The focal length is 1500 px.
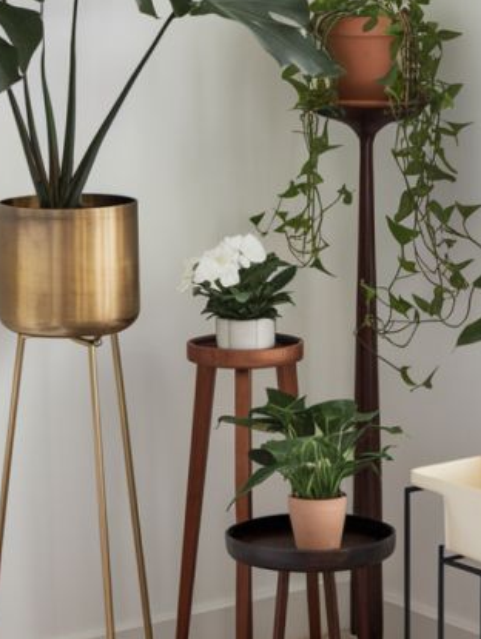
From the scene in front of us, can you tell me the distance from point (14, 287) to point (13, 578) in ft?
2.25

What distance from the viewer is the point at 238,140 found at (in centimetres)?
324

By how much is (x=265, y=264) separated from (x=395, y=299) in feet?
1.04

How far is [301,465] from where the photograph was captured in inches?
104

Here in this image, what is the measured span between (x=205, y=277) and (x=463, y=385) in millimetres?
668

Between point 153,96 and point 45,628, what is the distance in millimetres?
1122

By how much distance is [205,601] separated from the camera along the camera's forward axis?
10.9 feet

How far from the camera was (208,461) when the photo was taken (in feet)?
10.8

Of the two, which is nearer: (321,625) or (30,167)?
(30,167)

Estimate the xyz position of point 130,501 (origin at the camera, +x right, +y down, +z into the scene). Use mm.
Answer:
(-221, 365, 3018)

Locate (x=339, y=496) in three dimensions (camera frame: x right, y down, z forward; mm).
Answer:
(176, 315, 2660)

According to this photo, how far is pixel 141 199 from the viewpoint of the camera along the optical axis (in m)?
3.13

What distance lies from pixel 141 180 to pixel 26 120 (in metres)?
0.39

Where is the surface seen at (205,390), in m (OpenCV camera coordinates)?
(-0.07, 0.14, 3.04)

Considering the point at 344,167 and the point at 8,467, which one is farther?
the point at 344,167

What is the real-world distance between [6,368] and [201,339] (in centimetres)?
39

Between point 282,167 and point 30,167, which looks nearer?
point 30,167

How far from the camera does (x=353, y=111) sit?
10.00 feet

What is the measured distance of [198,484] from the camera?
3056 millimetres

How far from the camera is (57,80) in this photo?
117 inches

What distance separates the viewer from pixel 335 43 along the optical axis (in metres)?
2.99
